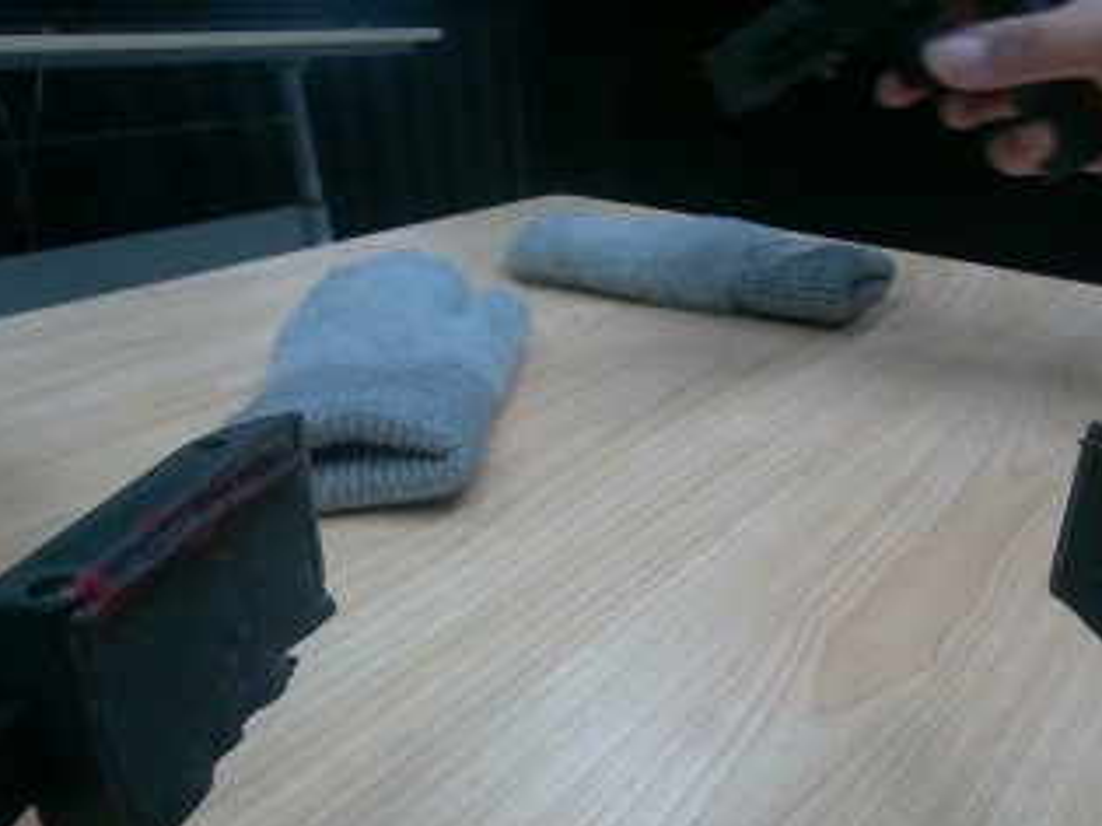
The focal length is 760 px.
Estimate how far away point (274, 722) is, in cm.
16.7
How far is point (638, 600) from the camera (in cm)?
20.2
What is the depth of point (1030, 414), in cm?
29.1
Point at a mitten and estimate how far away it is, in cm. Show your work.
Location: (704, 264)
Opposite edges: (514, 239), (889, 286)
Size in pixels = sqrt((889 - 514)^2 + (286 - 239)^2) = 378 px
Physical size: about 21.1 cm
Distance = focal length * physical size / size in pixels = 760 * 21.1 / 378 = 42.4 cm
